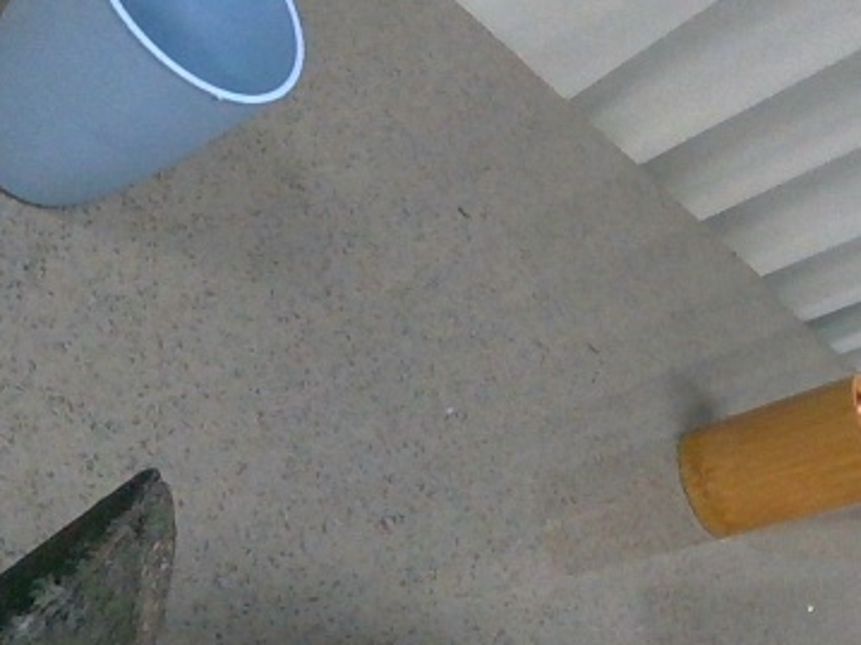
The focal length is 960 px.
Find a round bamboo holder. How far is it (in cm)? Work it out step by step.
Position in the image: (799, 456)
Opposite edges: (772, 402), (806, 515)
Size in pixels = √((806 - 772)² + (515 - 402)²) = 118 px
True size ≈ 7.5 cm
Distance from the camera = focal length × true size / size in pixels = 960 × 7.5 / 118 = 61.0 cm
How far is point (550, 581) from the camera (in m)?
0.49
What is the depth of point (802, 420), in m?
0.61
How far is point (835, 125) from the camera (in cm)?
77.0
